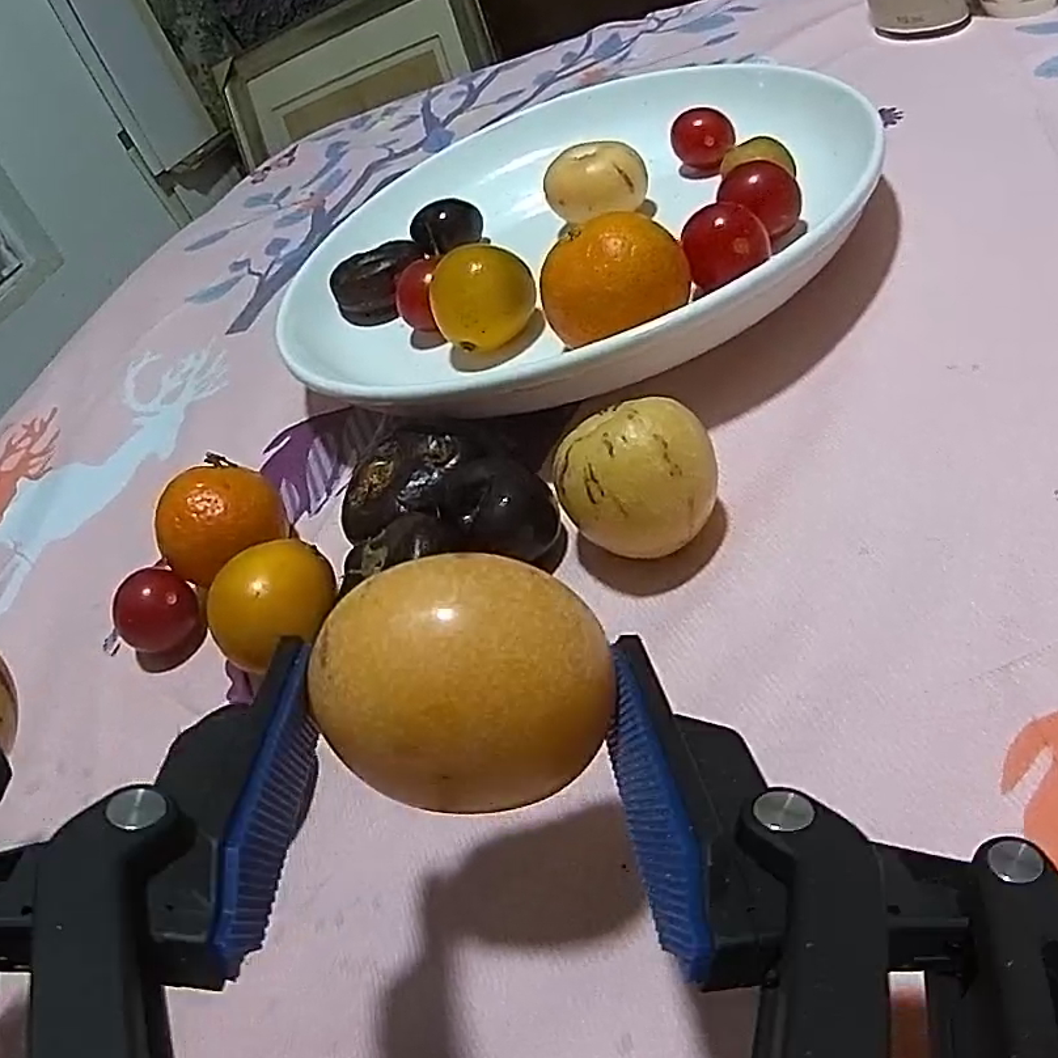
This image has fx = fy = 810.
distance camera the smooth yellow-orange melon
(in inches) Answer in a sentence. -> Relative to the camera, the smooth yellow-orange melon sits at a depth of 4.0 inches.
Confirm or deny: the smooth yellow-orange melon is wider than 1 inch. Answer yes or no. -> Yes.
